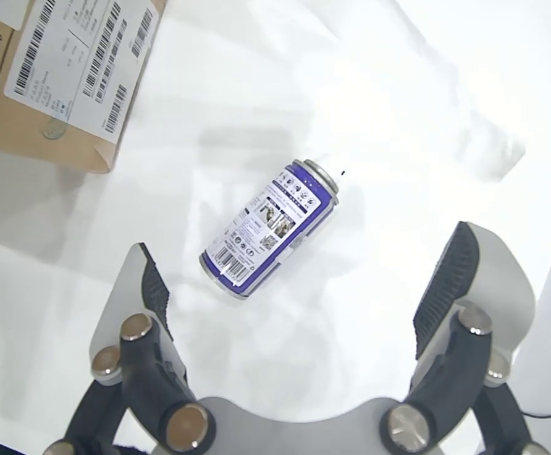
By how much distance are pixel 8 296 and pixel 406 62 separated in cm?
35.2

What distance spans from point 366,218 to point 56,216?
0.232 m

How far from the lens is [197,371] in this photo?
24.5 cm

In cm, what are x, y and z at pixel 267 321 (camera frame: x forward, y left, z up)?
(23.9, 0.7, -7.5)

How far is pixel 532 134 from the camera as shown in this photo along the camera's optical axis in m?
0.217

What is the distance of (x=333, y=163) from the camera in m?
0.226

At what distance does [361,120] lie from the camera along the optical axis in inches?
8.75

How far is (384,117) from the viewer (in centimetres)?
22.1

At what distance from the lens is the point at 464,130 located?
21.9 centimetres

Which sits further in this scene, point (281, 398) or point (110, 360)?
point (281, 398)

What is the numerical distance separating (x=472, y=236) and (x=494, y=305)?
0.022m

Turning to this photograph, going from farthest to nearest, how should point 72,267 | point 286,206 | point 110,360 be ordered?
point 72,267, point 286,206, point 110,360

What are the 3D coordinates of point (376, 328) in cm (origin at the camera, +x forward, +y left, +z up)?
(23.7, -8.0, -8.3)

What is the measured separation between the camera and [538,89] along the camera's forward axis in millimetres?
213

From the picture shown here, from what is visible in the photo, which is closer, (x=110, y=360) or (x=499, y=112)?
(x=110, y=360)

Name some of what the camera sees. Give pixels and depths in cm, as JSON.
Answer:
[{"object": "spray can", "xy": [270, 228], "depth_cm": 18.8}]

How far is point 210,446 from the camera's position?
0.189ft

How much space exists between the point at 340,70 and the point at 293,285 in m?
0.171
